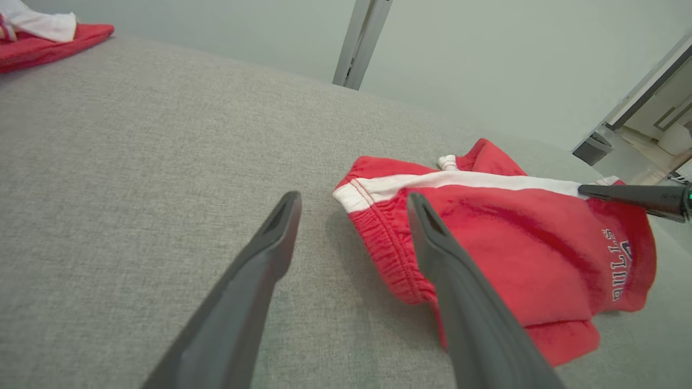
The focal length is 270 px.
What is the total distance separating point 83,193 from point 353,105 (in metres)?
0.277

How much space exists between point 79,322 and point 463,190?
0.209 metres

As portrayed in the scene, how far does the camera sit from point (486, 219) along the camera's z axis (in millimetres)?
160

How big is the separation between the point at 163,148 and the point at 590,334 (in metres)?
0.324

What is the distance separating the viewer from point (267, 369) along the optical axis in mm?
123

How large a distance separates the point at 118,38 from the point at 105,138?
214 millimetres

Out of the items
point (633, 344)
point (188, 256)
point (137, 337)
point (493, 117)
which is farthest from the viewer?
point (493, 117)

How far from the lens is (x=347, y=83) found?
0.696 metres

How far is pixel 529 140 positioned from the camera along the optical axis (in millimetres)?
509

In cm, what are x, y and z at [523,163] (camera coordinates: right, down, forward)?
(26.4, -3.3, 39.0)

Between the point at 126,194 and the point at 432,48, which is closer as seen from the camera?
the point at 126,194

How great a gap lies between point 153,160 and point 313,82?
0.246 m

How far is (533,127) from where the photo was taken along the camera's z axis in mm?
923

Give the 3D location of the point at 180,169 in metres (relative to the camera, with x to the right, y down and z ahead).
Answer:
(-0.115, -0.011, 0.180)

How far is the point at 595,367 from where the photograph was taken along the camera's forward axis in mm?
183

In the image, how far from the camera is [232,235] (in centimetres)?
16.0

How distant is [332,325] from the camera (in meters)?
0.145

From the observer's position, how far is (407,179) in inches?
6.55

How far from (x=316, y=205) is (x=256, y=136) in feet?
0.283

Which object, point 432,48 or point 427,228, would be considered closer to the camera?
point 427,228

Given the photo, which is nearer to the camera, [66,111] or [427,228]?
[427,228]

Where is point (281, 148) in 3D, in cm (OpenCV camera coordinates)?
(-5.6, -3.3, 22.9)

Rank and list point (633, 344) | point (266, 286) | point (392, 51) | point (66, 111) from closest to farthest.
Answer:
point (266, 286)
point (66, 111)
point (633, 344)
point (392, 51)
